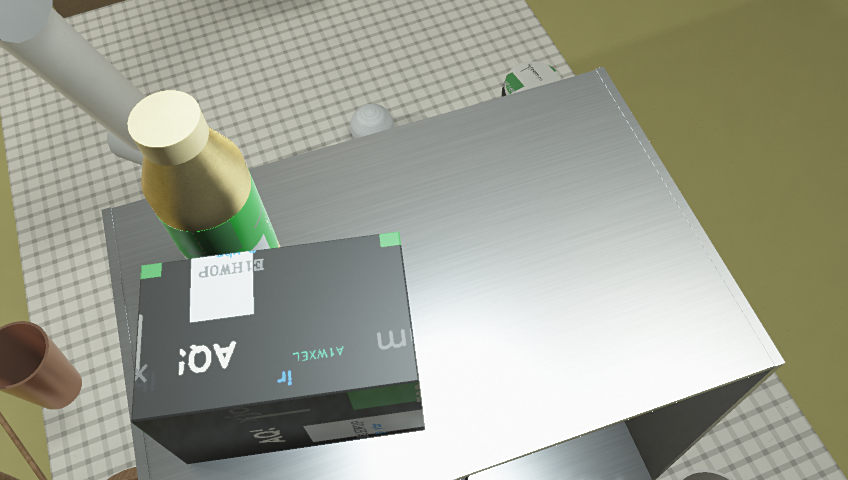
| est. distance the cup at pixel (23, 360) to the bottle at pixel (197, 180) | 62.0 cm |
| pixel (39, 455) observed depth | 182.1 cm |
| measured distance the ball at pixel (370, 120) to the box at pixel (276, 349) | 80.2 cm |
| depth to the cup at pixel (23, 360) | 81.4 cm |
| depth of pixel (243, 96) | 119.9 cm |
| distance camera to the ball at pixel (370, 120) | 108.5 cm |
